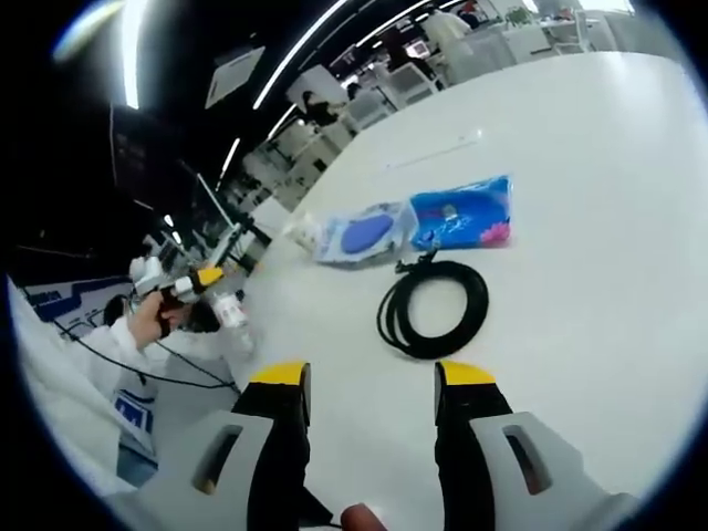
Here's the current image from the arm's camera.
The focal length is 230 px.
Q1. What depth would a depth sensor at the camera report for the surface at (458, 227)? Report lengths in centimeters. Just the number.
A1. 25.6

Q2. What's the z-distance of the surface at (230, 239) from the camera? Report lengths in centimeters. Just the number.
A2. 71.9

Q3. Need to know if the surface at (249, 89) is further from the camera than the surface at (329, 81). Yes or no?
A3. no

